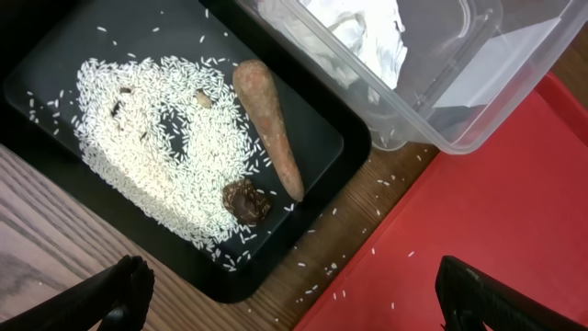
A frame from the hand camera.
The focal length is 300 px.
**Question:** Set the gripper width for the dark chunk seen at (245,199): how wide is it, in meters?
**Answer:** 0.029

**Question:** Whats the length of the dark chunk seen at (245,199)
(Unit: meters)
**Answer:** 0.041

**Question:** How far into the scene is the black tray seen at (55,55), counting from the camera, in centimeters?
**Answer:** 23.9

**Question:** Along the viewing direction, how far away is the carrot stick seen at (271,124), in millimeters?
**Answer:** 243

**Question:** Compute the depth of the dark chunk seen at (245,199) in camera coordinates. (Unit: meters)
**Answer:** 0.246

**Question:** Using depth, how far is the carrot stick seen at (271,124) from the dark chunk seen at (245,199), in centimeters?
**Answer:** 6.5

